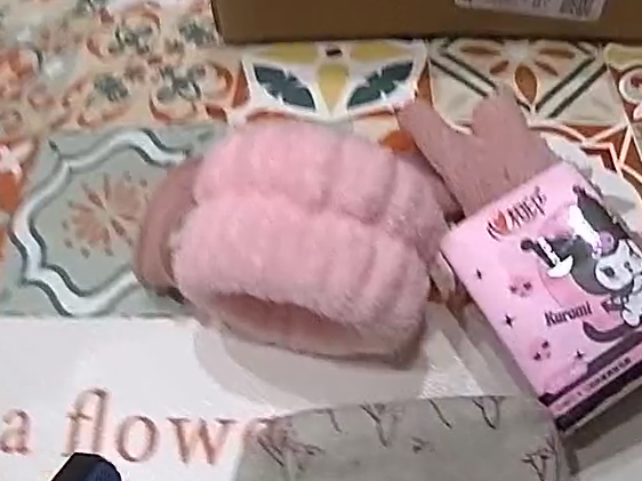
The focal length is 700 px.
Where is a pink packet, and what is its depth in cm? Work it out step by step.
Location: (564, 285)
Edges: (503, 196), (633, 384)
Apparent size = √((633 − 503)² + (384 − 196)²) = 229 px
Real size ≈ 6.9 cm
Distance = focal length × real size / apparent size = 700 × 6.9 / 229 = 21.1 cm
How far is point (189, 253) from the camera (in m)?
0.197
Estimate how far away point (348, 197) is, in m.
0.193
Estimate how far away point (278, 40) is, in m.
0.327
